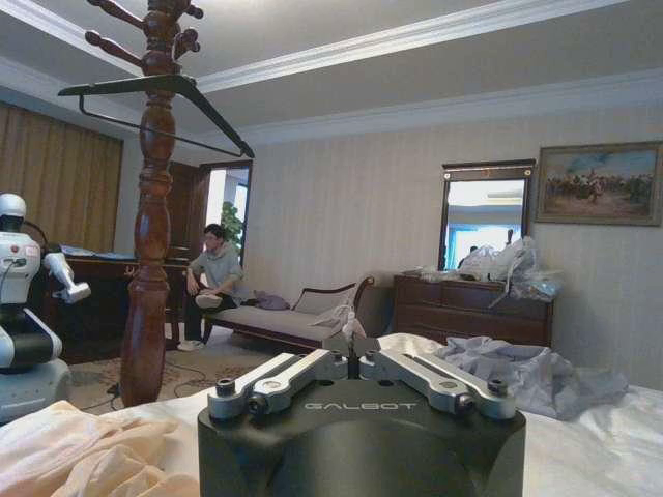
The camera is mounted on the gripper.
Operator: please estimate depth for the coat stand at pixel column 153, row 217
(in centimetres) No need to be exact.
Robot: Estimated at 96 cm.
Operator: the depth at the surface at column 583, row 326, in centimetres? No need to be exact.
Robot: It's roughly 302 cm from the lens.
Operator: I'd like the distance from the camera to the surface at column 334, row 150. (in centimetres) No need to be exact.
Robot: The depth is 433 cm.
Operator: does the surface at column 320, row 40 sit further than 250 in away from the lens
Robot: no
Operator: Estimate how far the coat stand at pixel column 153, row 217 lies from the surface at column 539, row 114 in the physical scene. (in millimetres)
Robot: Around 3344 mm, point to point.
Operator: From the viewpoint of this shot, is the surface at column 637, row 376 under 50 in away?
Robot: no
